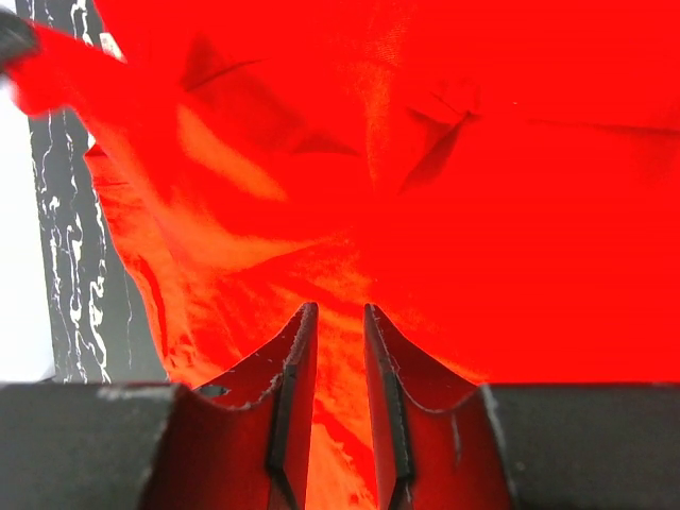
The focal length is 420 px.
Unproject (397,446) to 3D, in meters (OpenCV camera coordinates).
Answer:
(0.010, 0.035, 0.077)

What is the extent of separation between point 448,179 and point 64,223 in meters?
0.36

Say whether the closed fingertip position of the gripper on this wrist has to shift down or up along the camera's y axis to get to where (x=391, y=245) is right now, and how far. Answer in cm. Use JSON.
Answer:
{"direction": "up", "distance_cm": 2.5}

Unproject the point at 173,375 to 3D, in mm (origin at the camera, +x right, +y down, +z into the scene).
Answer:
(-126, 86, 306)

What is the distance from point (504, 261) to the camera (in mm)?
155

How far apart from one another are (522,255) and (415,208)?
0.147 feet

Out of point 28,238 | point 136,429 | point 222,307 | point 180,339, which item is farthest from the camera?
point 28,238

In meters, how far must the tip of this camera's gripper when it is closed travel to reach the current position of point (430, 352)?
0.06

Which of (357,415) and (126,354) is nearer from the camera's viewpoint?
(357,415)

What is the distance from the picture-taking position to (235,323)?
0.26 metres

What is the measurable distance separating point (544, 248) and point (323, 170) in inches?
4.03

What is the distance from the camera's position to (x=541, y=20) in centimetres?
13.3

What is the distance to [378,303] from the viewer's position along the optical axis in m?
0.19

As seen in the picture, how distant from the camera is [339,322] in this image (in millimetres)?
209

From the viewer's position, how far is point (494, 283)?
0.16 m

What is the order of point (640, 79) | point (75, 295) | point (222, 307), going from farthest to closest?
1. point (75, 295)
2. point (222, 307)
3. point (640, 79)

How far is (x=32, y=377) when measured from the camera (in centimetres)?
51.0

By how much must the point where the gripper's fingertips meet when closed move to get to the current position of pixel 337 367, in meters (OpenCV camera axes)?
(-0.002, 0.037, 0.067)

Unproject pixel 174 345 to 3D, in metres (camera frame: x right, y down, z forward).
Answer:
(-0.122, 0.062, 0.299)

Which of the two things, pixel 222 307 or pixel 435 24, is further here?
pixel 222 307

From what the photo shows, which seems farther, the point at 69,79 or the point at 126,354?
the point at 126,354

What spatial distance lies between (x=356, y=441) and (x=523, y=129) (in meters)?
0.17

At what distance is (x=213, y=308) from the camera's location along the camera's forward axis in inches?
10.45

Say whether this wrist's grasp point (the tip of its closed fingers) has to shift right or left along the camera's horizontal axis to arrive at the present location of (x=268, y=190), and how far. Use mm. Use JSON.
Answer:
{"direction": "left", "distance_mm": 34}

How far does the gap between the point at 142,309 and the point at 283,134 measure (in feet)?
0.66

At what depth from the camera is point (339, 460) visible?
225 millimetres

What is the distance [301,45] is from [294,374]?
0.16 metres
